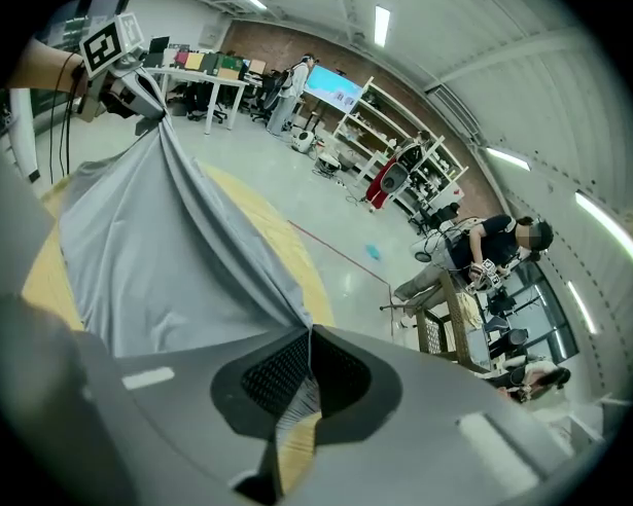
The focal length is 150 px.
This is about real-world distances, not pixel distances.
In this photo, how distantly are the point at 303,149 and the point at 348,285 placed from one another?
8.140 ft

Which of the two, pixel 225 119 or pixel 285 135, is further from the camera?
pixel 285 135

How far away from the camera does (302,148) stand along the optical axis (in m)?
2.451

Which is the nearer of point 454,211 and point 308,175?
point 308,175

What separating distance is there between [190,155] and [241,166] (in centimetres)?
56.6

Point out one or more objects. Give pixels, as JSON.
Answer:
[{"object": "pants", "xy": [148, 252]}]

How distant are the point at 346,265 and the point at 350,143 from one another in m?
3.438

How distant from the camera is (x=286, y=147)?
7.774 feet

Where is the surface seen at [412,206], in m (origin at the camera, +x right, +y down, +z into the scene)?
(2.703, -1.311, 3.907)

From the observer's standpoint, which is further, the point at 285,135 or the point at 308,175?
the point at 285,135

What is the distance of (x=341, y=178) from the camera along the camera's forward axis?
2.681m

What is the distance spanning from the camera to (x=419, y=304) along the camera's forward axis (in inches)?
40.94

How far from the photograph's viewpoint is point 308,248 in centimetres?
128.8

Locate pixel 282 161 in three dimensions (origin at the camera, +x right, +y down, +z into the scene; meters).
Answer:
(-0.474, -1.283, 1.974)

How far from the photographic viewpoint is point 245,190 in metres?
0.248

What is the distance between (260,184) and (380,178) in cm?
173.7

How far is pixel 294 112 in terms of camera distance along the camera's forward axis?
3.107 meters

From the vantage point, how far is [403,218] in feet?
11.063
